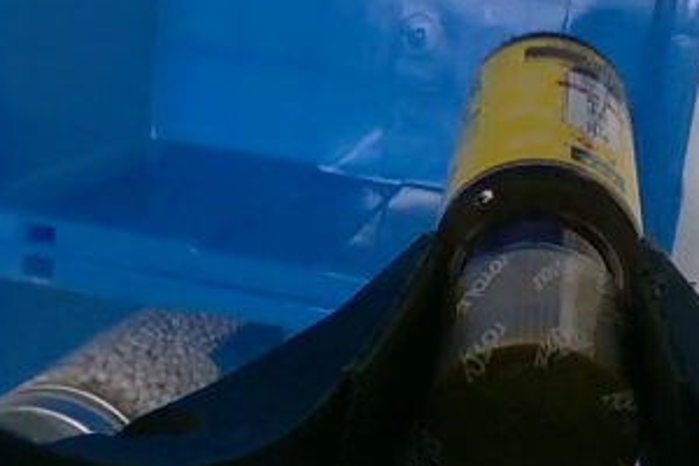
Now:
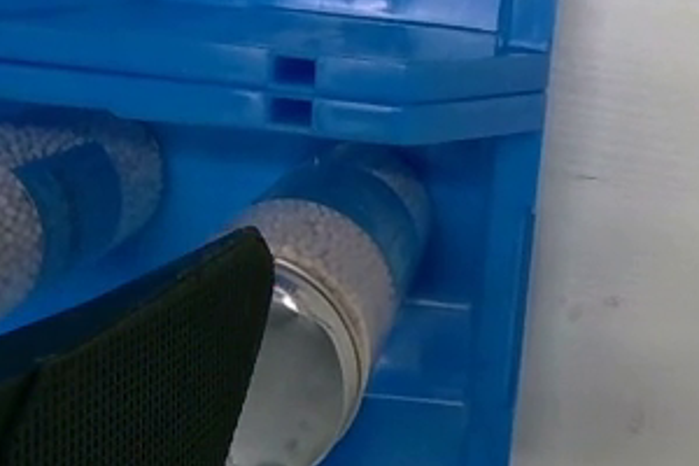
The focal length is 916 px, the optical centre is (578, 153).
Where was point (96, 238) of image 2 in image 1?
hidden
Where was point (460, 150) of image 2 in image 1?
hidden
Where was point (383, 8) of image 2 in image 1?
hidden
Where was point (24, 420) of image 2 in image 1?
on the gripper
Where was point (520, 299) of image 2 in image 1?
out of view
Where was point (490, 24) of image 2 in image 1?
hidden
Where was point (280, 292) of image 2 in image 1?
out of view
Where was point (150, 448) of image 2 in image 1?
on the gripper
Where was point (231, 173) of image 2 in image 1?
hidden
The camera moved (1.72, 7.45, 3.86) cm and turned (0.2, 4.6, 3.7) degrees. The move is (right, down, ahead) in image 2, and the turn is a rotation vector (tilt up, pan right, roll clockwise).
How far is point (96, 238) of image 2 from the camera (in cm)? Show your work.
In image 1: hidden, so can't triangulate
Estimated depth ~ 30.0 cm
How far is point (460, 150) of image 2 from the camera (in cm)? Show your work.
In image 1: hidden, so can't triangulate
Estimated depth ~ 35.2 cm
